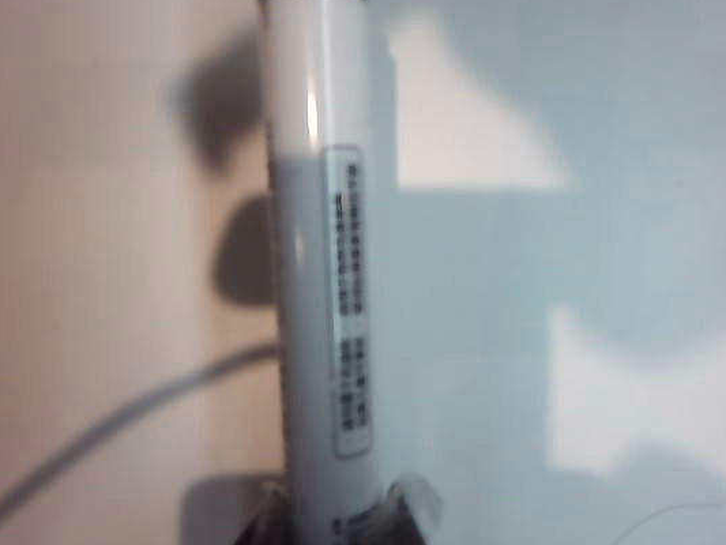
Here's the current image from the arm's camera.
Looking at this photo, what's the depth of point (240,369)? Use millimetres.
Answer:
It's roughly 129 mm from the lens.
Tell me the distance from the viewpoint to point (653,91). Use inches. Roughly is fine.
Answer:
Maybe 5 in.
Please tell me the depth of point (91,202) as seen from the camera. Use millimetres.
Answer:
It's roughly 128 mm from the lens.
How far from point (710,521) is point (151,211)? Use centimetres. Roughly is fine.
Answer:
They're about 13 cm apart.
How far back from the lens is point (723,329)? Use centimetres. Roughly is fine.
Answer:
Around 13 cm.
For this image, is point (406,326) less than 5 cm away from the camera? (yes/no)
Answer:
No
